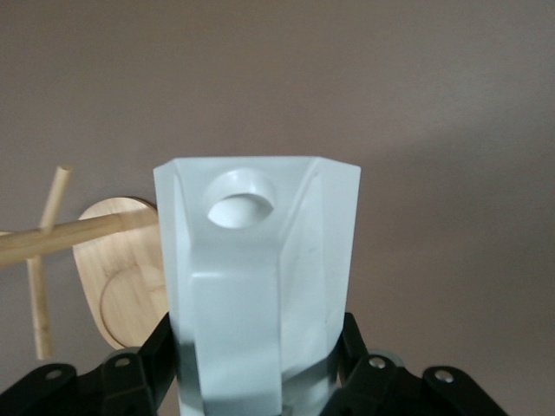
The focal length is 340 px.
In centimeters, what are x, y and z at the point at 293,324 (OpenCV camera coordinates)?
(0.6, 4.8, 14.2)

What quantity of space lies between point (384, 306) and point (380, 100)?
0.261m

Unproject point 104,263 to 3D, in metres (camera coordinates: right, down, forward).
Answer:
(-0.228, 0.068, 0.433)

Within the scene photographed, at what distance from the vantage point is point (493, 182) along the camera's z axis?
41.4 cm

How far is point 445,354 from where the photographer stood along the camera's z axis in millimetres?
436

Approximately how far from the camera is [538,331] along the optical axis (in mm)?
429

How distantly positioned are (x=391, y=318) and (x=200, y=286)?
38.6 centimetres

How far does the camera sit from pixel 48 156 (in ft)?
1.420

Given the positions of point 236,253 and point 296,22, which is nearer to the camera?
point 236,253

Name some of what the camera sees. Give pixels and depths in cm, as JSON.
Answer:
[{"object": "cup", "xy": [260, 277], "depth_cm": 10.7}]

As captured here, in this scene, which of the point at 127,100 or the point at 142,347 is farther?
the point at 127,100

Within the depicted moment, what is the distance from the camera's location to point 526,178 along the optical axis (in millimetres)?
412

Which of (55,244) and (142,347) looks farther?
(55,244)

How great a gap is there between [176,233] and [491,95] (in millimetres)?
428

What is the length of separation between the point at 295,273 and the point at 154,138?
13.89 inches

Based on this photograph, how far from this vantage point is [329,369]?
15.1 cm

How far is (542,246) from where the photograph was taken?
41.9 cm

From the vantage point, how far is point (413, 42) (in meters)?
0.403
